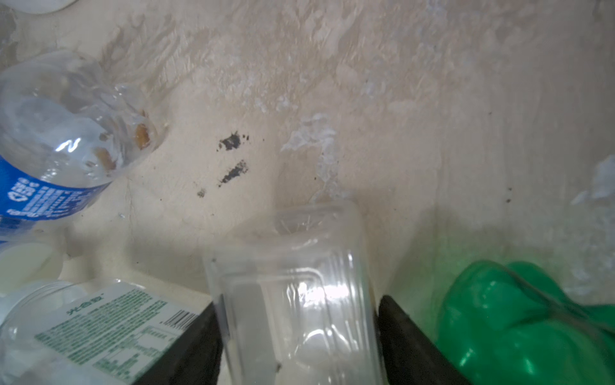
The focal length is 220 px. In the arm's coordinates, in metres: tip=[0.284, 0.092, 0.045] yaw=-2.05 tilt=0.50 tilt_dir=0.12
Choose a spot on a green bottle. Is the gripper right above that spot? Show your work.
Green bottle: pixel (519, 316)
Spot straight below the gripper: (322, 280)
Gap right in the picture: about 0.074 m
Gap up in the picture: about 0.015 m (as if seen from straight overhead; perspective puts the point's pixel below the landing spot)
Picture right, in the arm's axes = (cos(yaw), sin(yaw)) = (cos(-2.05), sin(-2.05)) = (-0.461, -0.887)
Picture up, in the arm's axes = (-sin(yaw), cos(yaw)) = (0.887, -0.461)
Move = gap right * picture right + gap up * picture up = 0.074 * (-0.461, -0.887) + 0.015 * (0.887, -0.461) = (-0.021, -0.073) m
New position = tip + move = (0.284, 0.092) + (-0.021, -0.073) = (0.263, 0.019) m
Length of the move = sqrt((-0.021)^2 + (-0.073)^2) = 0.076 m
Lined up (within 0.02 m)? 0.076 >= 0.02, so no
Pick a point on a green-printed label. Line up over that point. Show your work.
Green-printed label: pixel (99, 319)
Spot straight below the gripper: (322, 280)
Gap right in the picture: about -0.128 m
Gap up in the picture: about -0.023 m
Picture right, in the arm's axes = (cos(yaw), sin(yaw)) = (cos(-2.05), sin(-2.05)) = (-0.461, -0.887)
Picture up, in the arm's axes = (-sin(yaw), cos(yaw)) = (0.887, -0.461)
Move = gap right * picture right + gap up * picture up = -0.128 * (-0.461, -0.887) + (-0.023) * (0.887, -0.461) = (0.039, 0.124) m
New position = tip + move = (0.284, 0.092) + (0.039, 0.124) = (0.323, 0.216) m
Length of the move = sqrt(0.039^2 + 0.124^2) = 0.130 m
Lined up to begin with (within 0.02 m)? 0.130 >= 0.02, so no
